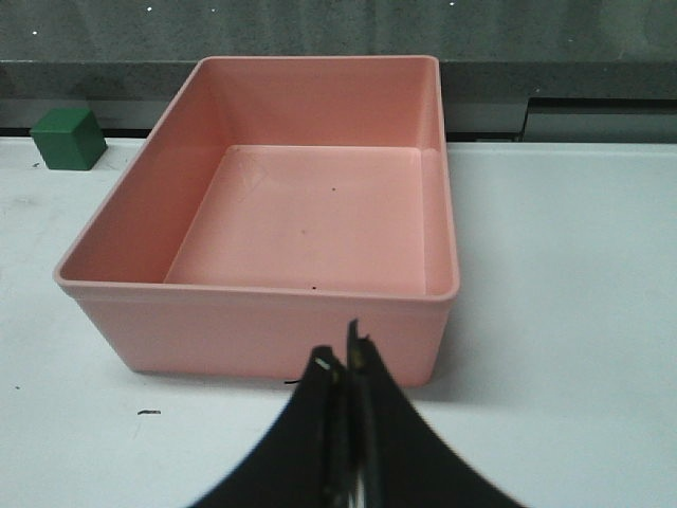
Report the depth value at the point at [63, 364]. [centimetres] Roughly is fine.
39 cm

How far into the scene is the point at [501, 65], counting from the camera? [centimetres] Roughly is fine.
52 cm

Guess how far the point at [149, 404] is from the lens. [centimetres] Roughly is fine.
36 cm

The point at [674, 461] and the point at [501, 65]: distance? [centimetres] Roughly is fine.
37 cm

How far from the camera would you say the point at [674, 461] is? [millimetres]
315 mm

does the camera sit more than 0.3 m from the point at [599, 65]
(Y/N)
Y

